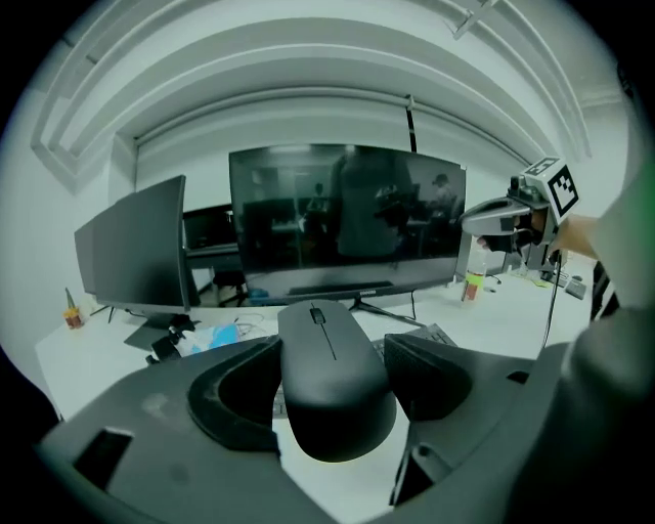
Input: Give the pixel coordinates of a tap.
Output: not in the image
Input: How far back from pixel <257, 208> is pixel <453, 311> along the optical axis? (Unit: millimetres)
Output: around 124mm
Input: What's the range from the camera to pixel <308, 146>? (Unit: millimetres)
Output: around 277mm
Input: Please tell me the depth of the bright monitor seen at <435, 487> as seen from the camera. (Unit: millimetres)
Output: bright monitor not visible
